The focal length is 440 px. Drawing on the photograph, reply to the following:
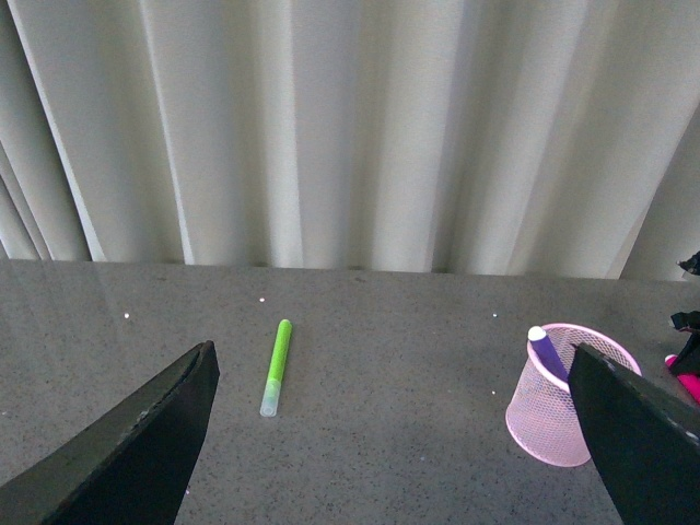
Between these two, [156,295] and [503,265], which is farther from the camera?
[503,265]

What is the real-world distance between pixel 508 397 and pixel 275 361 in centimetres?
25.1

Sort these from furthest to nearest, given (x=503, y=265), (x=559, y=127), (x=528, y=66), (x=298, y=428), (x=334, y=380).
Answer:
(x=503, y=265)
(x=559, y=127)
(x=528, y=66)
(x=334, y=380)
(x=298, y=428)

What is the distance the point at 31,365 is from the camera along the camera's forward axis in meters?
0.468

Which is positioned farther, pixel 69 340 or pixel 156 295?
pixel 156 295

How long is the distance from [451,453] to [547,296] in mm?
322

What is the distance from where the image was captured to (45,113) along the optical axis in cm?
51.6

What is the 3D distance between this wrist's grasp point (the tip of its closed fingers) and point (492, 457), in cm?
35.6

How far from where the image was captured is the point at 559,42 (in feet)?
1.579

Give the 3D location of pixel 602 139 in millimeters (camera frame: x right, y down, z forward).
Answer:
(336, -173, 577)

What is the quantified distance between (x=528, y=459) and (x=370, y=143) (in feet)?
1.347

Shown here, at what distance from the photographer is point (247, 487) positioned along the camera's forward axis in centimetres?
36.4

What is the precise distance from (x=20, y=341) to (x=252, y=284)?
0.908ft

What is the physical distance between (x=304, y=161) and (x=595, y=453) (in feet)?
1.668

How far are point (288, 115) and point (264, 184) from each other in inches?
4.68

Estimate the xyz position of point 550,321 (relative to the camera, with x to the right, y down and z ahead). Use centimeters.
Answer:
(26.7, 6.9, 57.7)

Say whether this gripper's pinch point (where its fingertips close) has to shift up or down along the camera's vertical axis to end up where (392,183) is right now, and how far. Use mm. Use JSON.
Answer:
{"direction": "up", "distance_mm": 137}

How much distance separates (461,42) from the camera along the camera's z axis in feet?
1.579

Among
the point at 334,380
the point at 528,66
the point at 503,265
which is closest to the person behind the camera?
the point at 334,380

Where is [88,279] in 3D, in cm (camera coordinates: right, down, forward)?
(-36.8, 1.5, 60.9)

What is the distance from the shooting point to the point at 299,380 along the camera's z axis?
18.40 inches

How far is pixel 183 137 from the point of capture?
54.3 centimetres

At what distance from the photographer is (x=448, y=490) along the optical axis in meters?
0.371

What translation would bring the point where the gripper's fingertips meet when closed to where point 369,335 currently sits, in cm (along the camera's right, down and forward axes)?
(1.5, 6.0, 43.4)

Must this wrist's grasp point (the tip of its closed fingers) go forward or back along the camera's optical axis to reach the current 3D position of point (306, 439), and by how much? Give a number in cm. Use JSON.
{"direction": "forward", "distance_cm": 30.4}

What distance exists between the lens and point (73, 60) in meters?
0.494

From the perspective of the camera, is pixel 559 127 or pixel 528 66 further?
pixel 559 127
